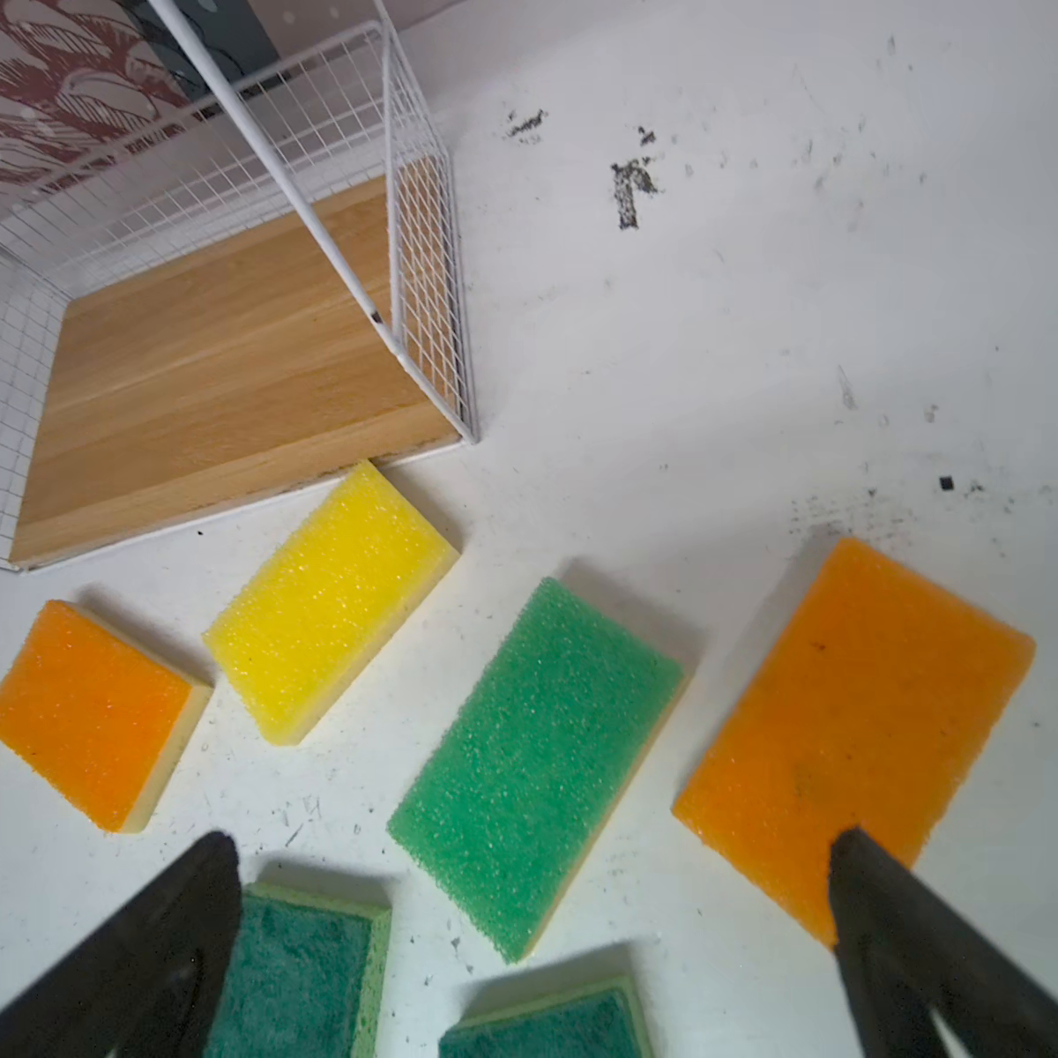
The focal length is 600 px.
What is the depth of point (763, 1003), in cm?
20.2
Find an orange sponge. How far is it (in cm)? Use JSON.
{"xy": [886, 681], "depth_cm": 20.6}
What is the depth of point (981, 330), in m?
0.25
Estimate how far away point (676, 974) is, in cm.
21.1
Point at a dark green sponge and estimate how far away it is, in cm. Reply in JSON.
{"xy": [304, 975], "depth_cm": 22.6}
